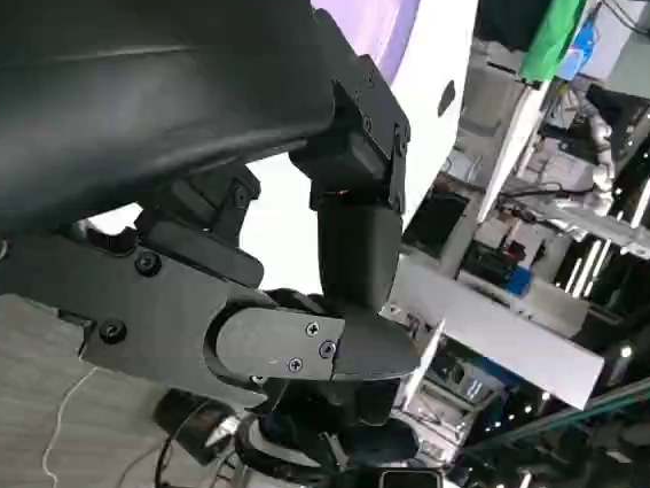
Input: At what distance from the camera does the surface at [482, 93] appear?
(a) 2.6 m (b) 4.7 m (c) 1.5 m
Output: (a)
Input: What's the depth to the surface at [597, 435]?
(a) 3.9 m (b) 2.7 m
Output: (a)
Input: For this image, is the surface at [645, 372] less than 3 m away from the camera?
(a) No (b) Yes
Output: (a)
Input: Please tell me the depth of the surface at [609, 376] as seen from the camera.
(a) 2.0 m (b) 17.5 m (c) 4.2 m (d) 8.5 m
Output: (c)
Input: depth of the surface at [498, 452]
(a) 21.2 m (b) 10.1 m (c) 44.7 m (d) 4.8 m
Output: (d)
Input: Q: distance between the surface at [645, 372] and the surface at [498, 452]?
(a) 3.1 m (b) 1.8 m
Output: (b)
Input: i need the depth for the surface at [468, 2]
(a) 6.1 m (b) 0.6 m (c) 1.3 m (d) 2.8 m
Output: (b)
Input: Report the depth value at the surface at [476, 370].
(a) 4.7 m (b) 2.3 m
Output: (a)
